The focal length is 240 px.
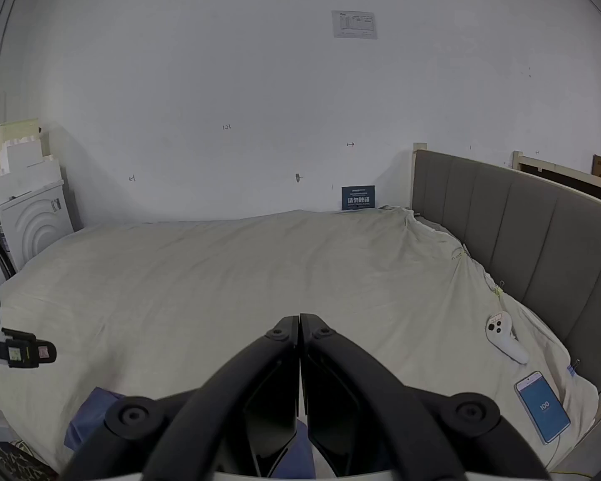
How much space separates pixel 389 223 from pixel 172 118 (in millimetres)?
1188

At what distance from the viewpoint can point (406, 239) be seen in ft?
2.577

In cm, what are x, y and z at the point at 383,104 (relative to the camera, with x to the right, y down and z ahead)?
(41.2, -66.2, 99.5)

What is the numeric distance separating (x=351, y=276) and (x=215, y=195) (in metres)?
0.872

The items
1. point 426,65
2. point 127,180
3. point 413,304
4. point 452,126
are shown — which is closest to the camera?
point 413,304

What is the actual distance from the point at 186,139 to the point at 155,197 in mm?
393

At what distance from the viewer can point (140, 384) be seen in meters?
0.343

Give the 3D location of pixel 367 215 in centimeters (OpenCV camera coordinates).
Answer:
(31.0, -11.1, 106.7)

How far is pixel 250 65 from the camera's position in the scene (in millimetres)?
913

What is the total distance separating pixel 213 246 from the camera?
870 millimetres

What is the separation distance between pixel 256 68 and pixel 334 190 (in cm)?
73.4

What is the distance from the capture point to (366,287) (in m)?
0.592

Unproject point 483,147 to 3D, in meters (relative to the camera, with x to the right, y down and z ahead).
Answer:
(1.092, -0.520, 1.061)

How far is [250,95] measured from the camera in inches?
38.59

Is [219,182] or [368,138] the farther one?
[219,182]

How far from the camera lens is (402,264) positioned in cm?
65.6

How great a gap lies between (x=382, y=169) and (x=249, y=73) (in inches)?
32.53

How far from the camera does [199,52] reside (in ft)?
2.840

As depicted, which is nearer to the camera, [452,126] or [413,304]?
[413,304]

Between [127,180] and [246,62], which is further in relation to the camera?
[127,180]

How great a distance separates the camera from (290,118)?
1033mm

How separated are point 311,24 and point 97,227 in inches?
65.11

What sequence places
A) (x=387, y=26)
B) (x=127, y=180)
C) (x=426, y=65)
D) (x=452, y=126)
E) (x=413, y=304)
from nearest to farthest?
(x=413, y=304), (x=387, y=26), (x=426, y=65), (x=452, y=126), (x=127, y=180)
